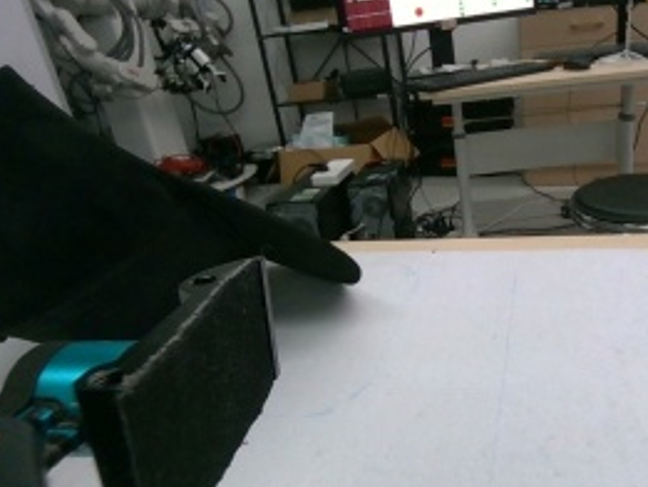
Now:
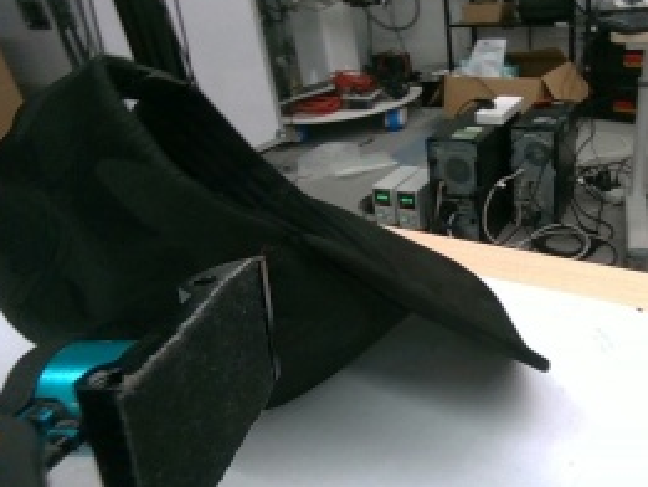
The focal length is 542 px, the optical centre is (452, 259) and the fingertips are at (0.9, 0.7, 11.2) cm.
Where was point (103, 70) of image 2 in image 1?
[15, 75]
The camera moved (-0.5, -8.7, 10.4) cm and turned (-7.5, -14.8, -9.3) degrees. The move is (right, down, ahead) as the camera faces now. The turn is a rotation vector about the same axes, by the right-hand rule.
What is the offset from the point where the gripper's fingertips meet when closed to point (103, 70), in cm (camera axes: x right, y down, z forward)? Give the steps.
In image 1: (15, 75)
Lens distortion: small
With the camera's turn undone = (15, 75) rotated by (7.5, 14.8, 9.3) degrees = (228, -27)
Shift in x = 228 − 103 = 125 px
Pixels from centre = 228 − 452 = -224 px
Depth = (focal length × move right − pixels from centre × move ahead) / shift = (542 × (-0.5) − (-224) × 10.4) / 125 = (-271 − (-2329.6)) / 125 = 2058.6 / 125 = 16.5 cm
Right of the camera ≈ -10.8 cm
Down from the camera ≈ -5.8 cm
Offset = (right, down, depth) − fingertips = (-10.8, -5.8, 16.5) − (0.9, 0.7, 11.2) = (-11.7, -6.5, 5.3) cm
If I closed now, would that point be between the fingertips? no
